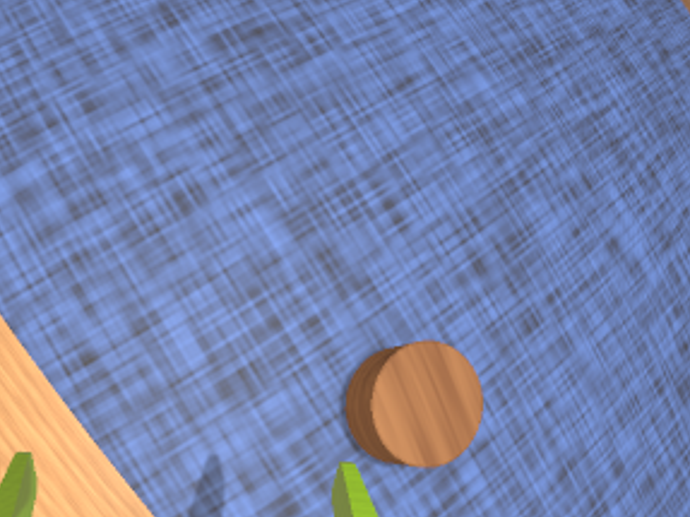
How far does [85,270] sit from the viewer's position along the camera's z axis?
195 millimetres

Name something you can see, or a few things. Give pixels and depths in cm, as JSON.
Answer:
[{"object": "cylinder", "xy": [414, 405], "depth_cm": 20.0}]

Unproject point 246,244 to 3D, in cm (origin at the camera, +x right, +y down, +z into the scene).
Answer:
(-3.3, -0.5, 21.6)

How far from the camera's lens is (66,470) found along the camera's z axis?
0.585ft

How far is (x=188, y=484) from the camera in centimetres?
19.2

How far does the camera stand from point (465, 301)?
0.24 meters

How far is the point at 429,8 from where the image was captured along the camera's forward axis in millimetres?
270

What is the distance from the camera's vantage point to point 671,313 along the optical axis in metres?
0.28

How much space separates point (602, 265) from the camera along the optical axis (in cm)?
27.1

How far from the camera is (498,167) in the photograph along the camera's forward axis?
0.859 feet

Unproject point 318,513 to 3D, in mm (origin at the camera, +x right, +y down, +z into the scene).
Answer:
(-7, 83, 205)
